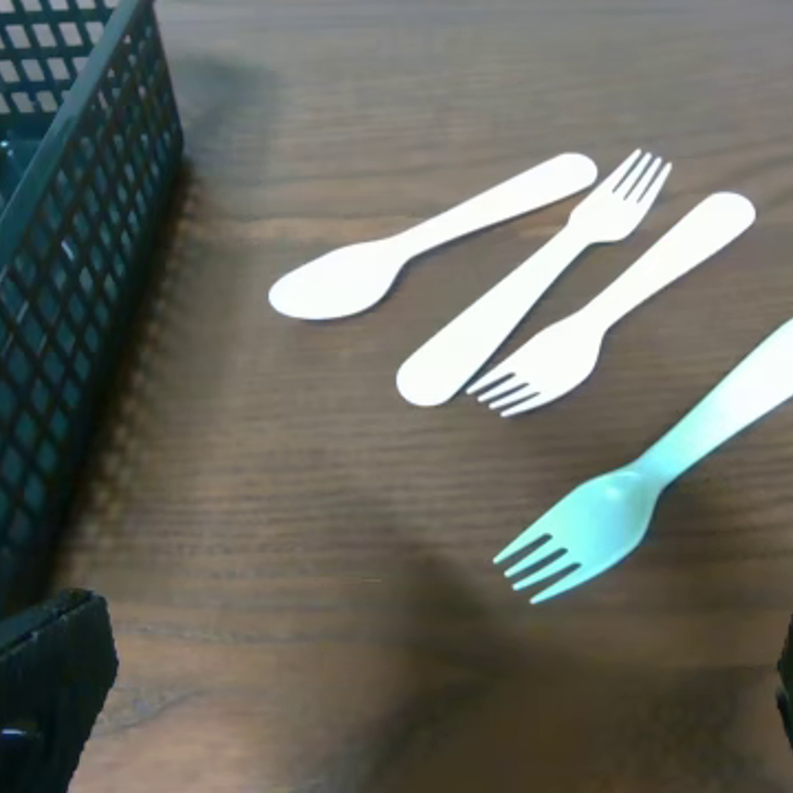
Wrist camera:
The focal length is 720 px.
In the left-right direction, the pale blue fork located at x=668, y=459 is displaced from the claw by 3 in right.
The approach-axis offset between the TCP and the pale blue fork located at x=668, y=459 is 5 in.
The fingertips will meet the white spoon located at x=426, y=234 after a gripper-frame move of 0 in left, 0 in up and 9 in forward.
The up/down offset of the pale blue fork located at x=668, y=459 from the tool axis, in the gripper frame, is 2 in down.
